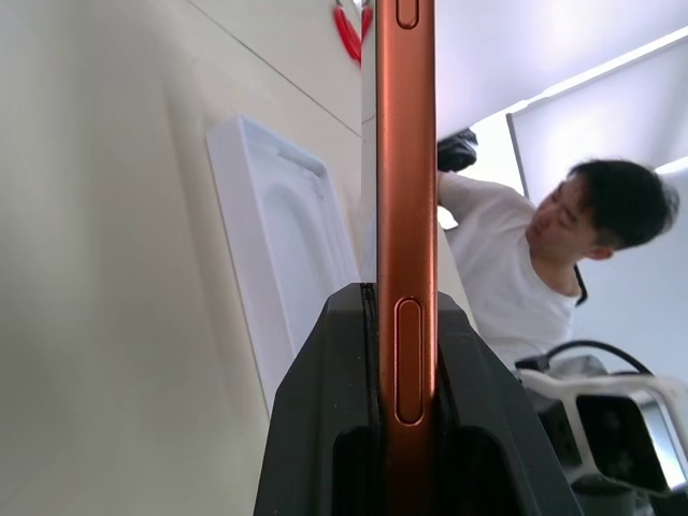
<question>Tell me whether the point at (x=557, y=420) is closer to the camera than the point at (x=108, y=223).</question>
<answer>No.</answer>
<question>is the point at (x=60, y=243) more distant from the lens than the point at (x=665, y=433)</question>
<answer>No.</answer>
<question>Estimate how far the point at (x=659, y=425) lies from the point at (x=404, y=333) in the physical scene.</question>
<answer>0.187 meters.</answer>
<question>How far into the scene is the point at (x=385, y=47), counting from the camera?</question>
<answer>0.070 meters.</answer>
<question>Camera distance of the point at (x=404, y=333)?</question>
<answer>0.063 meters.</answer>
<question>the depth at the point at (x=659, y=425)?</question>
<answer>0.184 meters.</answer>
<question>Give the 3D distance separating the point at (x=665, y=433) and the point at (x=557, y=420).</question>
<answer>0.047 meters.</answer>
